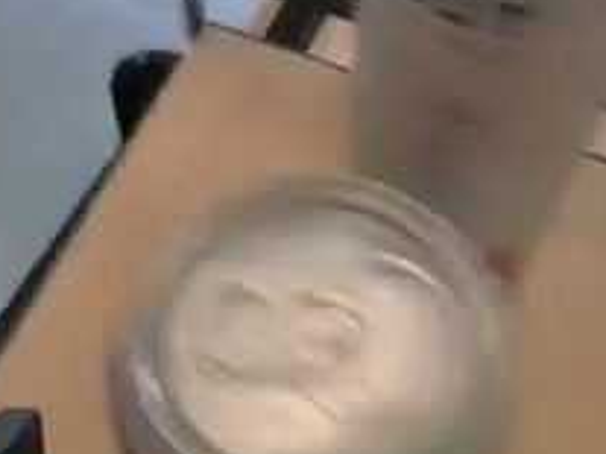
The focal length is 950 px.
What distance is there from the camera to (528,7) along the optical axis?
15.5cm

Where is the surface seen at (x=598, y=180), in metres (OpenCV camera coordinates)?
(0.141, -0.022, 0.465)

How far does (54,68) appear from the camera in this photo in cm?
140.0

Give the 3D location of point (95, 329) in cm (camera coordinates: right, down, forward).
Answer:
(-9.3, 4.6, 41.8)

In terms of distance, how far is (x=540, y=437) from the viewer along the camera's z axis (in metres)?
0.400

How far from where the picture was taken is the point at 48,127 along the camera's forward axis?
1.346m

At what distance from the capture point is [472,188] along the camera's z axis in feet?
0.675

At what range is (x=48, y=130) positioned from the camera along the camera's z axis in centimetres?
134.3

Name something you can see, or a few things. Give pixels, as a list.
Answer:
- short can (314, 379)

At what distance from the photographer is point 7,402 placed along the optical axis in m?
0.399

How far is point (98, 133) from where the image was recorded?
1344 millimetres
